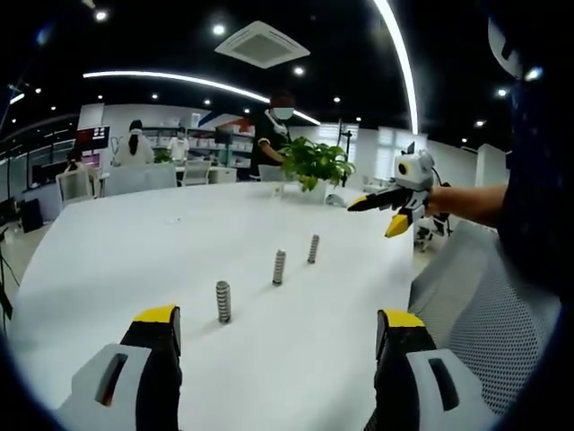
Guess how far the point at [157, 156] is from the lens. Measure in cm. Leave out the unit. 277.2
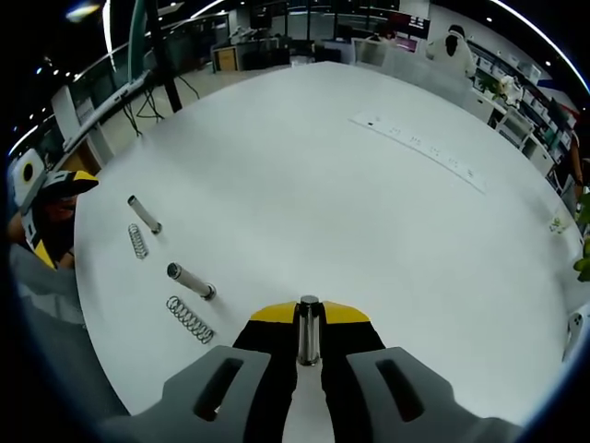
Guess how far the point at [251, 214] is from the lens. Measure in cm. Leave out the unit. 20.7
